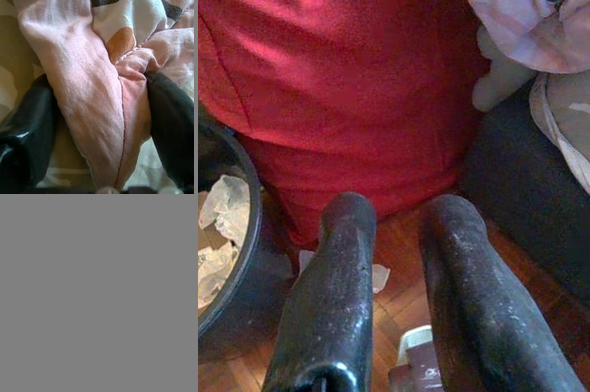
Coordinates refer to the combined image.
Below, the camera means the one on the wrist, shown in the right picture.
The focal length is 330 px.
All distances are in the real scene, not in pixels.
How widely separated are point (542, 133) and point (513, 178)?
8.3 cm

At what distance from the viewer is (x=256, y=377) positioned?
494 mm

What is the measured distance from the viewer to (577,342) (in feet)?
1.744

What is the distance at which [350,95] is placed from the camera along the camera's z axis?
0.368 m

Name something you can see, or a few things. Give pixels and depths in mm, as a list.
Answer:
- black bin [248, 245]: 289 mm

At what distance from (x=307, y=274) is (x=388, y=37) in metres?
0.327

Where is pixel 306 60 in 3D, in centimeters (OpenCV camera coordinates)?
(-8.3, -13.0, 31.0)

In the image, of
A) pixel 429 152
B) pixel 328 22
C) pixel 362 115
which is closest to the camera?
pixel 328 22

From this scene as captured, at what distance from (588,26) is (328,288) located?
0.323 m

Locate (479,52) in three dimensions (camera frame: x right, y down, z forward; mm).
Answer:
(114, -193, 451)

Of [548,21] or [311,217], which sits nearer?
[548,21]

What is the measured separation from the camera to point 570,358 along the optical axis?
1.723 ft

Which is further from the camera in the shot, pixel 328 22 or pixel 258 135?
pixel 258 135

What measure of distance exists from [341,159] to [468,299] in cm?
39.2

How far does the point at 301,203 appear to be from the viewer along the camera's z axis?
482 millimetres

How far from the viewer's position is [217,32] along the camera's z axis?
0.852ft

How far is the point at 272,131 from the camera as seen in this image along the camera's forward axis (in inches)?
14.27

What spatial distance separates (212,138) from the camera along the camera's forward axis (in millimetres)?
376
